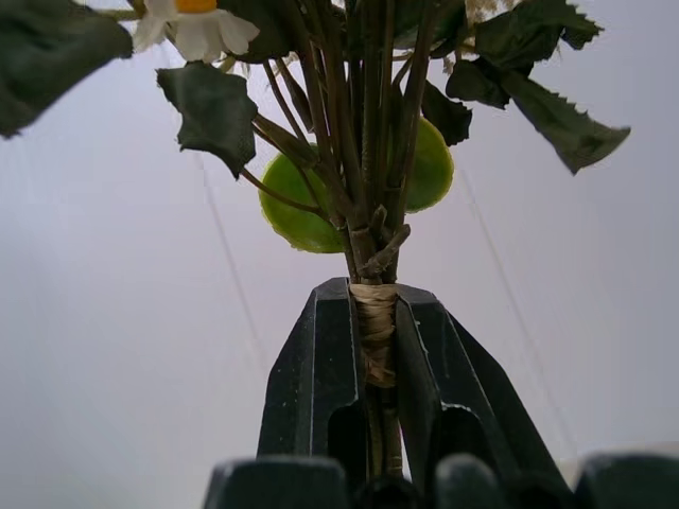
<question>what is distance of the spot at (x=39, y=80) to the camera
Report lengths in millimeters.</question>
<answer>About 64 mm</answer>
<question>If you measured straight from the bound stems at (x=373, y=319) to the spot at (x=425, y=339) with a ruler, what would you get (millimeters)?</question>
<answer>About 18 mm</answer>
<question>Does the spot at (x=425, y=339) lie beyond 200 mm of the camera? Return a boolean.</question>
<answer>False</answer>
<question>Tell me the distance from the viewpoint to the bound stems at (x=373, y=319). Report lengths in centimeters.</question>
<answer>About 9.0 cm</answer>
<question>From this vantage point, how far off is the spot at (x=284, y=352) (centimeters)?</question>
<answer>About 7.3 cm</answer>
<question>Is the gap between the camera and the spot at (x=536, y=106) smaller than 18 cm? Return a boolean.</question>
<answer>True</answer>
